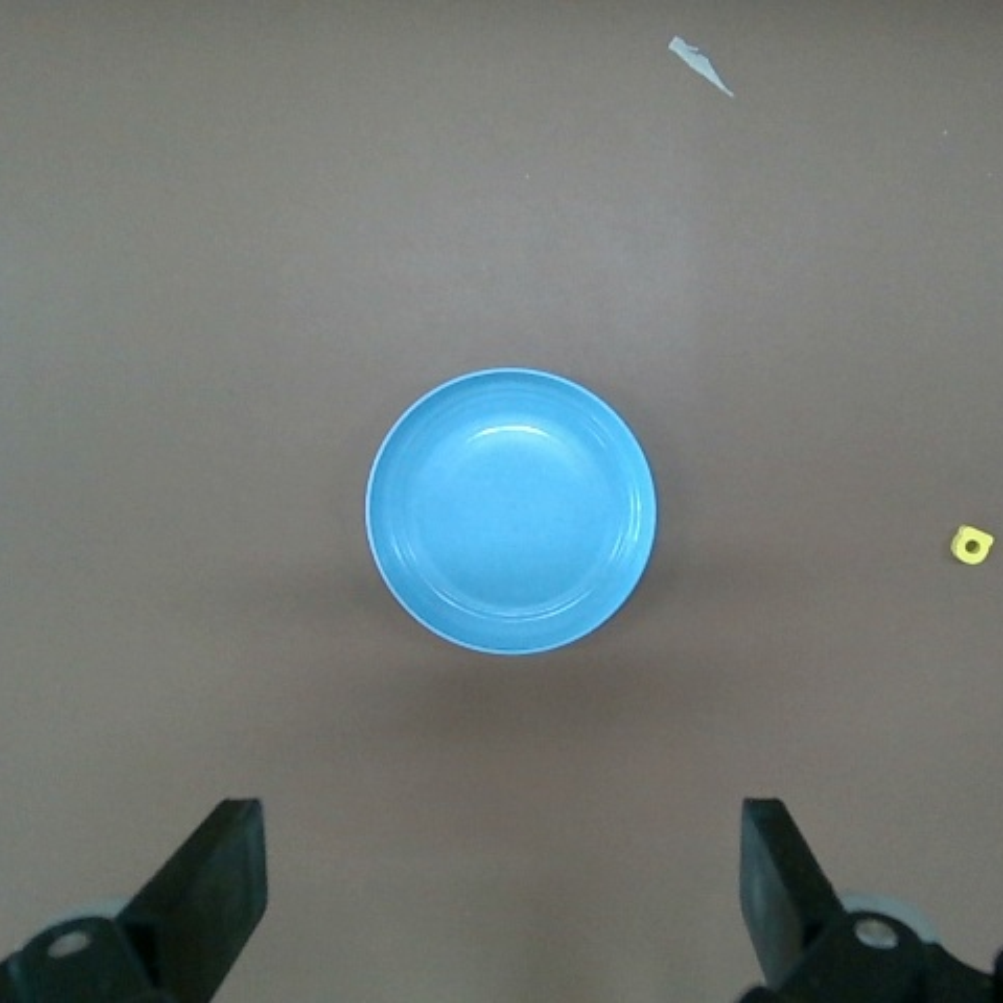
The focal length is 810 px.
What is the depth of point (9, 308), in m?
0.552
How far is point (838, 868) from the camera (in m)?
0.620
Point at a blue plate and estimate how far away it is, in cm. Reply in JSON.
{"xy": [510, 512], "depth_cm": 57.3}
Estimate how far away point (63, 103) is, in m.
0.534
